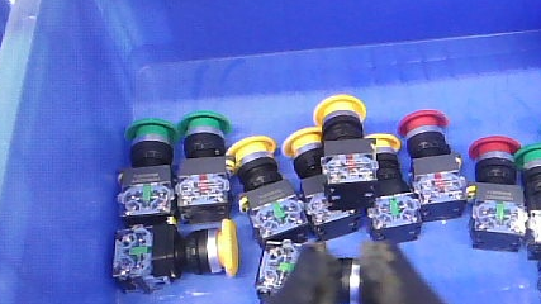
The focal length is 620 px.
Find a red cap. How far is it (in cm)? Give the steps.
Location: (496, 142)
Endpoints: (469, 149), (518, 142)
Size in pixels = sqrt((518 - 469)^2 + (149 - 142)^2) = 49 px
True size ≈ 3.4 cm
Distance from the camera = focal length * true size / size in pixels = 620 * 3.4 / 49 = 43.0 cm
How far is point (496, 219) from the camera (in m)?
0.415
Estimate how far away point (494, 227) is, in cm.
41.2
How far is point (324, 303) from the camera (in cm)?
8.6
